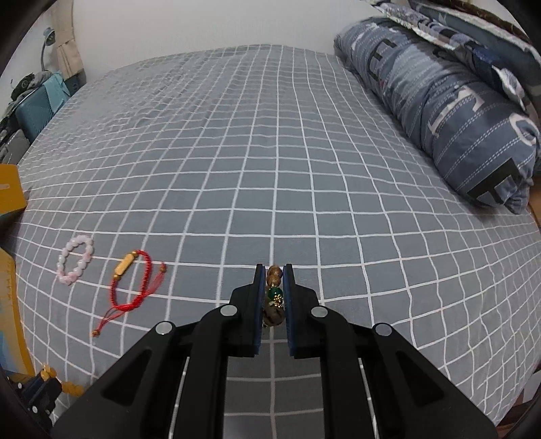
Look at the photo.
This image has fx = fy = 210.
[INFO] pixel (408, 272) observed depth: 19.6 cm.
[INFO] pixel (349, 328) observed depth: 6.6 cm.
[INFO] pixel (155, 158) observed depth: 30.3 cm.
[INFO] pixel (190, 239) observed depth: 21.4 cm.
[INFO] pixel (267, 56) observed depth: 62.5 cm.
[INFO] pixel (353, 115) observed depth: 44.7 cm.
